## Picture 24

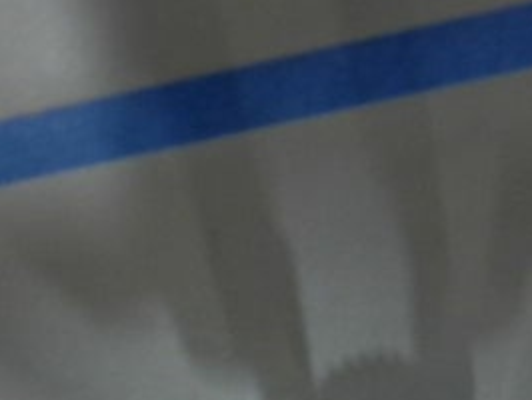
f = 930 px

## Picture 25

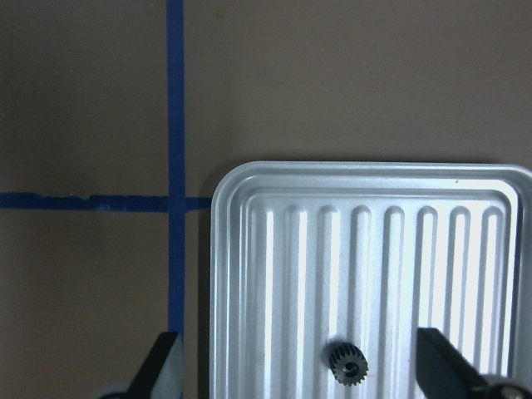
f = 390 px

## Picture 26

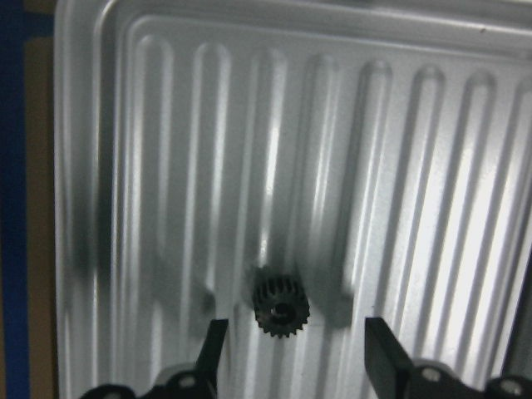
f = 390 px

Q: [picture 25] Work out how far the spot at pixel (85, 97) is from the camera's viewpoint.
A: 0.228 m
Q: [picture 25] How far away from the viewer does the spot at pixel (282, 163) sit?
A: 0.225 m
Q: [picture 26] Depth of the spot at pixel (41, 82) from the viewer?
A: 0.139 m
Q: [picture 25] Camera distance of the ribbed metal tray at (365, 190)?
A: 0.235 m
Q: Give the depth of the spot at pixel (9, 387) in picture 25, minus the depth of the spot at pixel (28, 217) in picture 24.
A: 0.092 m
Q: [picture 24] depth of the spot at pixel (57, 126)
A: 0.141 m
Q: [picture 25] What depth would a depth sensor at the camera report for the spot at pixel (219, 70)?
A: 0.230 m
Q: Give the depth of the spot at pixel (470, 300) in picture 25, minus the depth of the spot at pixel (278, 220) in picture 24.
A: 0.093 m
